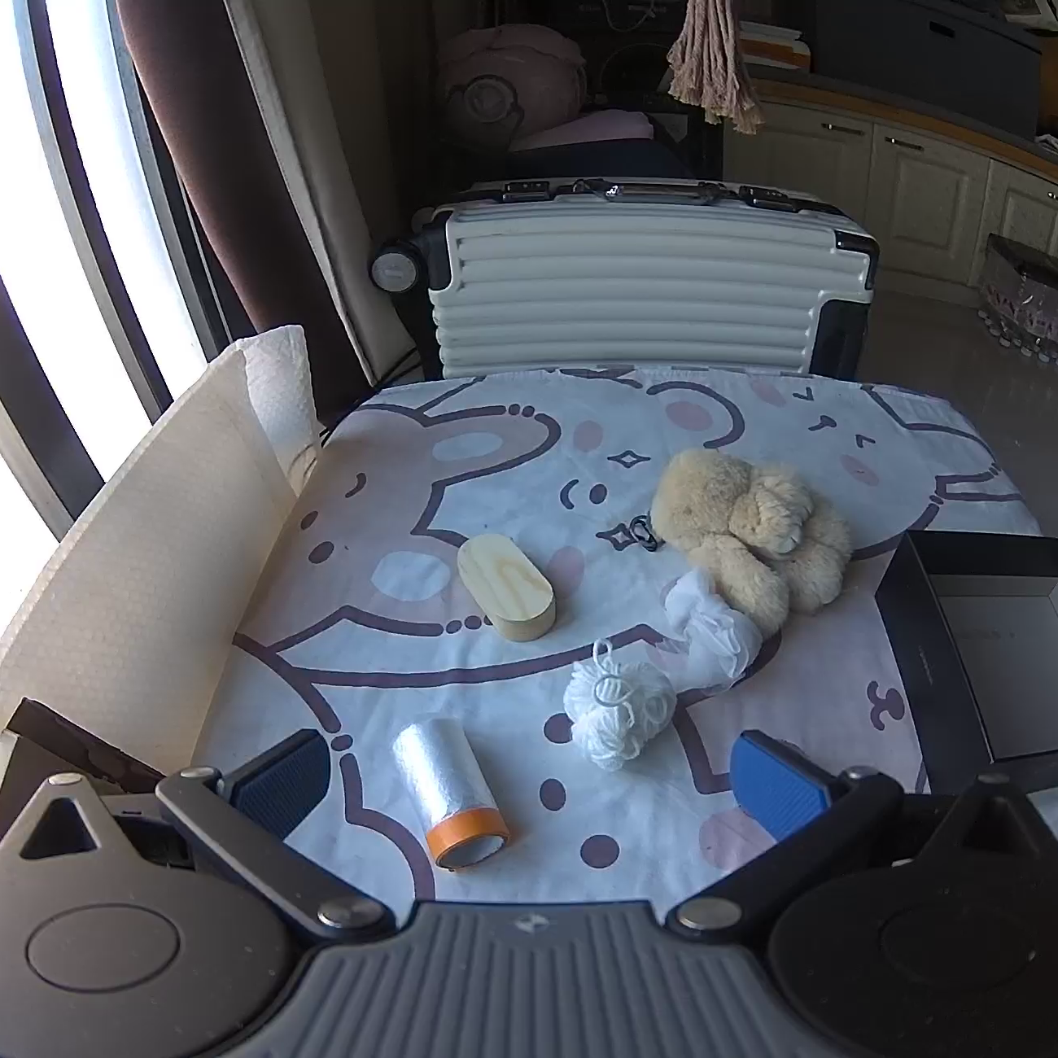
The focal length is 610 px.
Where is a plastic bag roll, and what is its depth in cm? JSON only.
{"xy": [465, 828], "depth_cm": 29.8}
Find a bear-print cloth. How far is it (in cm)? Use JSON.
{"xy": [361, 637], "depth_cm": 43.8}
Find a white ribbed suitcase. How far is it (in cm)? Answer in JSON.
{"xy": [542, 273], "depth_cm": 55.6}
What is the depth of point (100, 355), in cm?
42.0
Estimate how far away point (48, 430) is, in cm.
34.2
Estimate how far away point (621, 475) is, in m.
0.519
